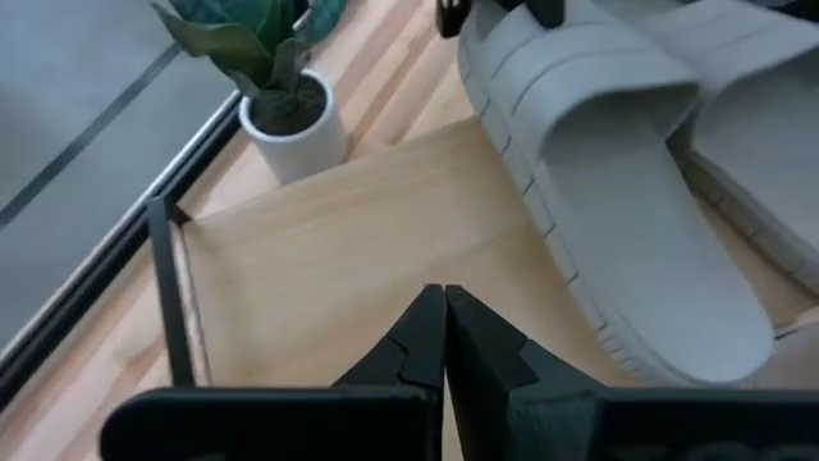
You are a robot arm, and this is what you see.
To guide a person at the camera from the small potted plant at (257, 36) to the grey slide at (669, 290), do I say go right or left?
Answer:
Right.
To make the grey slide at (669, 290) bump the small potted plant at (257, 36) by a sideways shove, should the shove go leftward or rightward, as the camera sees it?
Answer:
Leftward.
